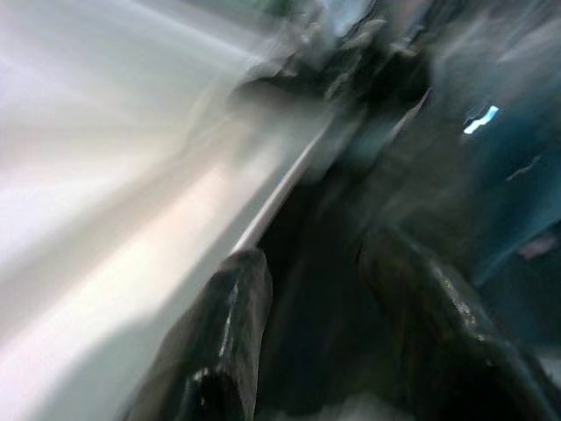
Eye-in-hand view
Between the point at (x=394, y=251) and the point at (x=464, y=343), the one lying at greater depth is the point at (x=394, y=251).
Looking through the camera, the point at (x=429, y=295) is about 6.8 cm away.
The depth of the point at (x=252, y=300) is 7.5 cm.
